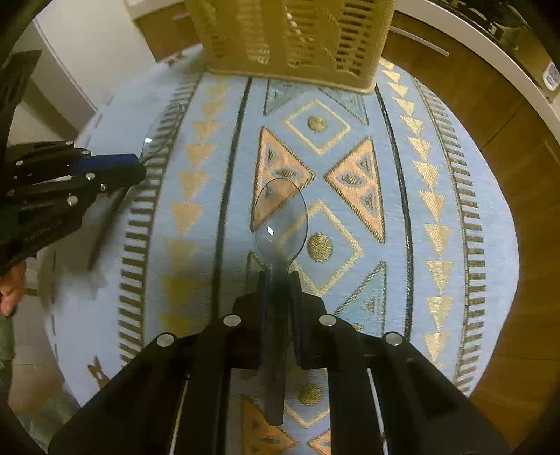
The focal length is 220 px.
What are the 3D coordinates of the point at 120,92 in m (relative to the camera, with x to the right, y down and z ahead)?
(-0.243, -0.208, 0.214)

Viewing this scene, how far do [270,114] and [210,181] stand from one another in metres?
0.078

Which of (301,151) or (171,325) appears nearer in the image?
(171,325)

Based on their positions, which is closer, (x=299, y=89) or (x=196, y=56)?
(x=299, y=89)

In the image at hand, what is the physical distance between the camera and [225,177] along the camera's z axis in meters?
0.154

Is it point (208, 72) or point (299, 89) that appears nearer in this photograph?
point (299, 89)

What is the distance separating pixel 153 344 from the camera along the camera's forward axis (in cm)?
6.0

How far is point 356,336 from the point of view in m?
0.066

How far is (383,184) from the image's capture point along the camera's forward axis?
14.5cm

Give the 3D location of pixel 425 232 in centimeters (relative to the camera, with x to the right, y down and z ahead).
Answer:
(10.9, 0.4, 13.3)

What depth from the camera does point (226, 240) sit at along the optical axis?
0.464 ft

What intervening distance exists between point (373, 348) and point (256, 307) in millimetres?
51

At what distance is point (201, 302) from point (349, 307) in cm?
9.6

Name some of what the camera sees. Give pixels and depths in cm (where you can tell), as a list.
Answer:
- slotted beige plastic utensil caddy (293, 39)
- blue woven cloth (216, 216): 14.6 cm
- clear plastic spoon (280, 224)

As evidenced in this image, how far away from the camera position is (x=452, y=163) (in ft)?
0.479

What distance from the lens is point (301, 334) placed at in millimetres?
74

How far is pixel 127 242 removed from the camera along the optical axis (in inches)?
5.77

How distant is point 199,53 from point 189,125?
6.35 inches
